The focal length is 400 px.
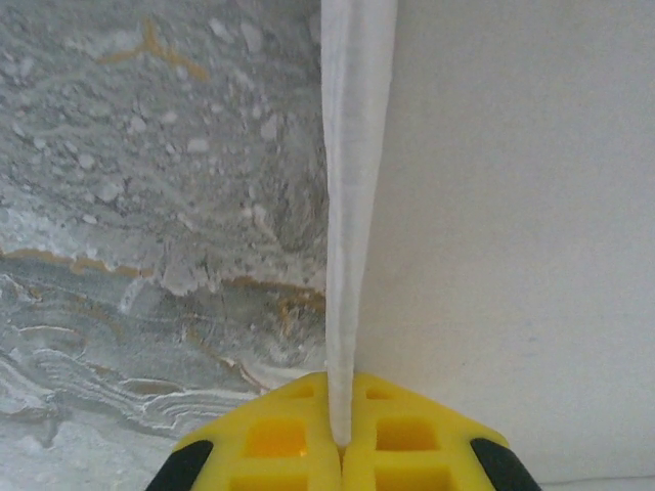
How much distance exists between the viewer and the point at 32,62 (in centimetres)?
7.7

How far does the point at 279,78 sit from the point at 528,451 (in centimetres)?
12.5

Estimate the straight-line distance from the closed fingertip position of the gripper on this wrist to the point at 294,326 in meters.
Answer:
0.020

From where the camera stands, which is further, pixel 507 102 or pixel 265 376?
pixel 265 376

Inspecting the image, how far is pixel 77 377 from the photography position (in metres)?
0.109

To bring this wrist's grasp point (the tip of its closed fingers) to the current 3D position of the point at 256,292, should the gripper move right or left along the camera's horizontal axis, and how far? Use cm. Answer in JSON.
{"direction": "left", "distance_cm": 2.0}

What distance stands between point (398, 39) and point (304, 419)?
72mm

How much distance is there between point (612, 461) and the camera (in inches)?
4.80

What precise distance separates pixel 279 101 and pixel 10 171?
0.061m

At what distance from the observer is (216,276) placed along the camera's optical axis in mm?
96

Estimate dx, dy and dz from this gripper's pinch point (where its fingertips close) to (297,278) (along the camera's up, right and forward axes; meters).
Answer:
(0.027, -0.010, 0.003)

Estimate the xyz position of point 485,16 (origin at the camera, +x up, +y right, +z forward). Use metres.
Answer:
(0.043, 0.029, 0.074)

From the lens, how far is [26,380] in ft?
0.358

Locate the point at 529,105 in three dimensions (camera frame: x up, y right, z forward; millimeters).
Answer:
(28, 40, 80)

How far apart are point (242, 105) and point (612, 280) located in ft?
0.311

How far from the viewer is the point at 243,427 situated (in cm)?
6.8

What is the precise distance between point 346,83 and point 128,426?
0.366 ft

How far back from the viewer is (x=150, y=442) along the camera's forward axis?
0.119 metres

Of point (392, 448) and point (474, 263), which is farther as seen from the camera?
point (474, 263)

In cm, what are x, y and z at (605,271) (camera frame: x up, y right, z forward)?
(-0.6, 6.5, 9.5)

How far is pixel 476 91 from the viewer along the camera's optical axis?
0.079 m

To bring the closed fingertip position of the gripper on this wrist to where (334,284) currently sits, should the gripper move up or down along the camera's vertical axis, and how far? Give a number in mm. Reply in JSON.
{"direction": "up", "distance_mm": 26}

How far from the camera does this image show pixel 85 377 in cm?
10.9

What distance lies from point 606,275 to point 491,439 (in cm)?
5.8

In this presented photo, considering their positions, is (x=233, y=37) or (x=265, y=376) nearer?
(x=233, y=37)
